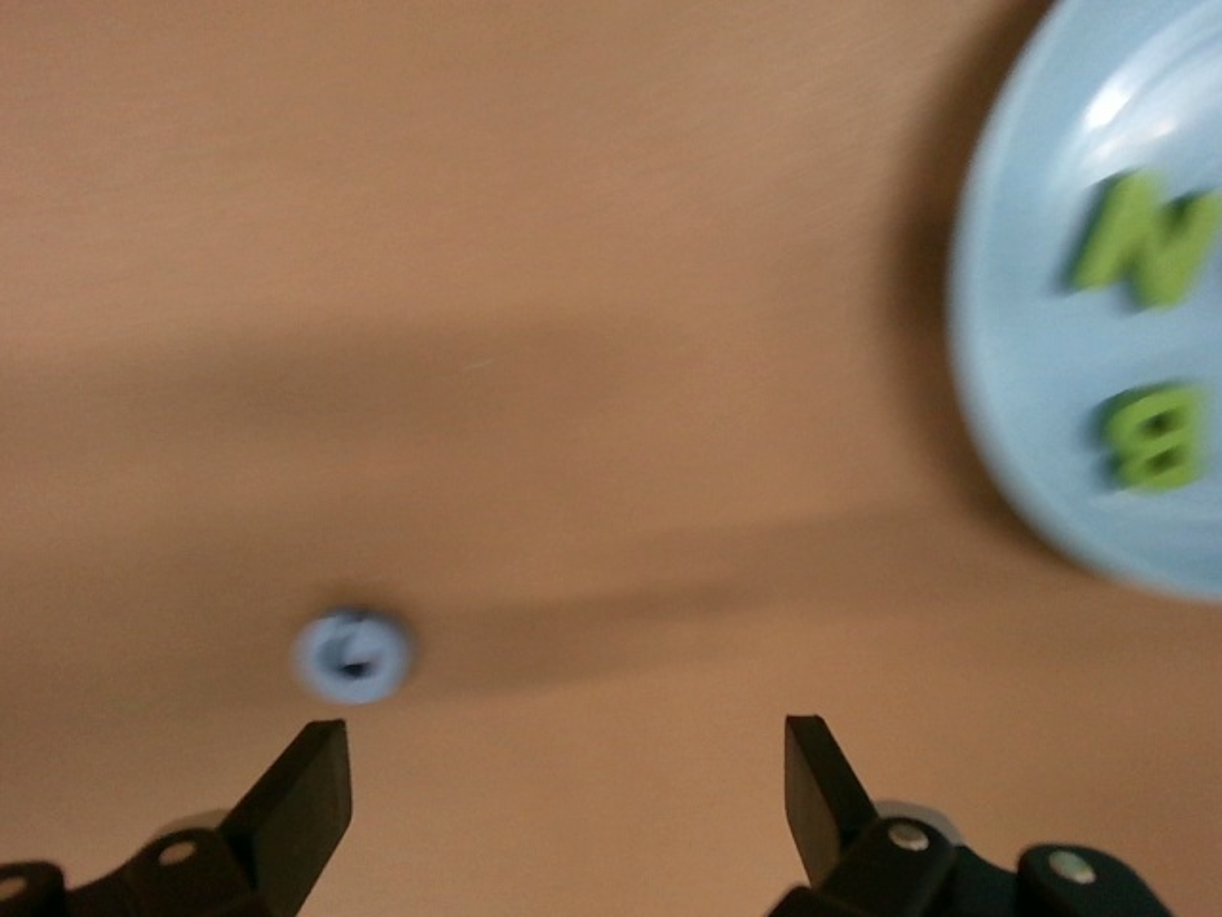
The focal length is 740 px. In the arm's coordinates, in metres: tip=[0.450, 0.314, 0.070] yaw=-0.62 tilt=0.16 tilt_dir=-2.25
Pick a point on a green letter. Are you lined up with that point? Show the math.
Green letter: at (1156, 425)
Spot straight below the gripper: (581, 582)
Gap right in the image ~ 0.170 m
Gap up in the image ~ 0.053 m
Image right, in the arm's axes = (cos(yaw), sin(yaw)) = (cos(-0.62), sin(-0.62)) = (0.814, -0.581)
Image up, in the arm's axes = (-sin(yaw), cos(yaw)) = (0.581, 0.814)
Move = gap right * image right + gap up * image up = 0.170 * (0.814, -0.581) + 0.053 * (0.581, 0.814) = (0.169, -0.056) m
New position = tip + move = (0.450, 0.314) + (0.169, -0.056) = (0.619, 0.258) m
Distance to move = sqrt(0.169**2 + (-0.056)**2) = 0.178 m
Lined up (within 0.02 m)? 0.178 >= 0.02, so no
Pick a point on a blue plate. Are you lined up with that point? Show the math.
Blue plate: at (1114, 90)
Spot straight below the gripper: (581, 582)
Gap right in the image ~ 0.142 m
Gap up in the image ~ 0.142 m
Image right, in the arm's axes = (cos(yaw), sin(yaw)) = (cos(-0.62), sin(-0.62)) = (0.814, -0.581)
Image up, in the arm's axes = (-sin(yaw), cos(yaw)) = (0.581, 0.814)
Move = gap right * image right + gap up * image up = 0.142 * (0.814, -0.581) + 0.142 * (0.581, 0.814) = (0.198, 0.033) m
New position = tip + move = (0.450, 0.314) + (0.198, 0.033) = (0.648, 0.347) m
Distance to move = sqrt(0.198**2 + 0.033**2) = 0.201 m
Lined up (within 0.02 m)? 0.201 >= 0.02, so no
